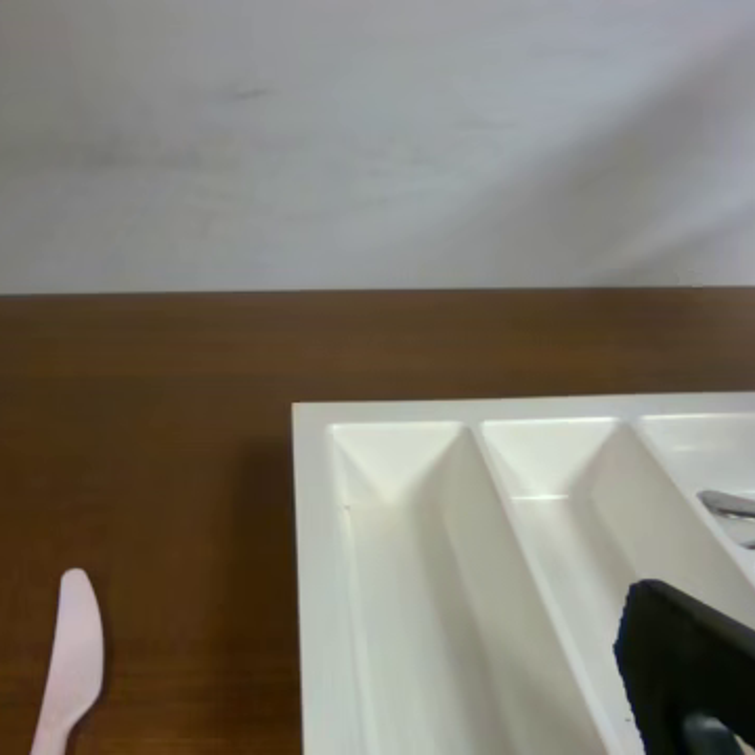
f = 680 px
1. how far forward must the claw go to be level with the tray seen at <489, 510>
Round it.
0.19m more.
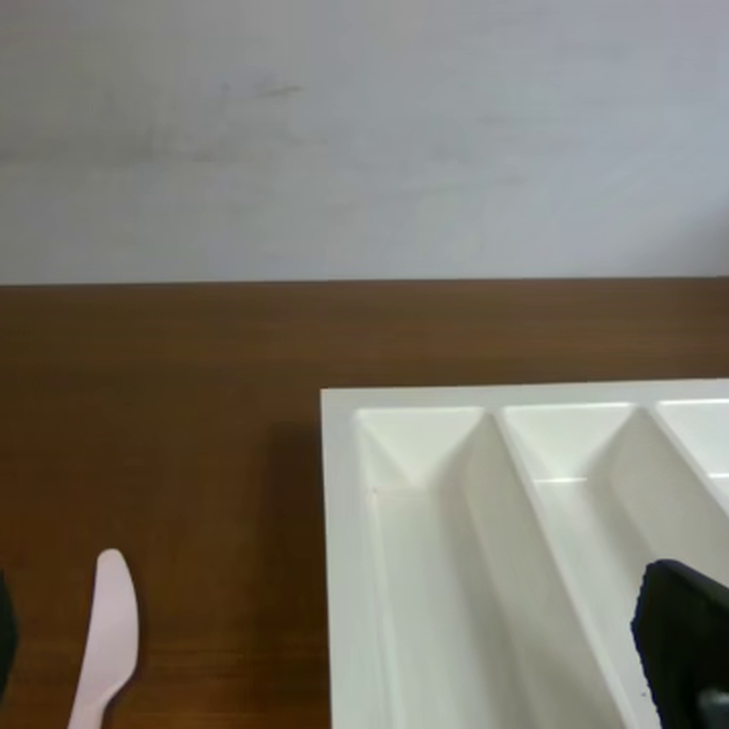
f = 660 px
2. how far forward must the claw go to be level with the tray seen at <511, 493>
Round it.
0.19m more.
